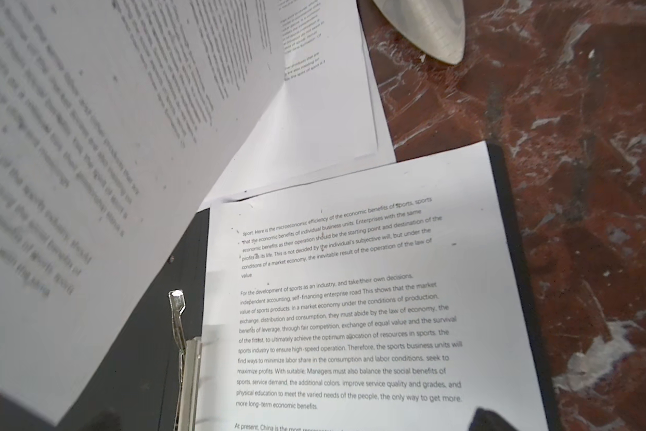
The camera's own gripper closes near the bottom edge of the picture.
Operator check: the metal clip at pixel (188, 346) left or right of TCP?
The answer is left.
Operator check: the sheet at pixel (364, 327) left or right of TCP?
The answer is right.
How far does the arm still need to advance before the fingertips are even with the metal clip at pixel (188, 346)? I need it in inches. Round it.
It's 5 in.
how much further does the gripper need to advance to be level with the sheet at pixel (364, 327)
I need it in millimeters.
Looks like 107 mm.
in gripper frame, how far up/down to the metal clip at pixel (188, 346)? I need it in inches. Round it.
Shift 4 in down.
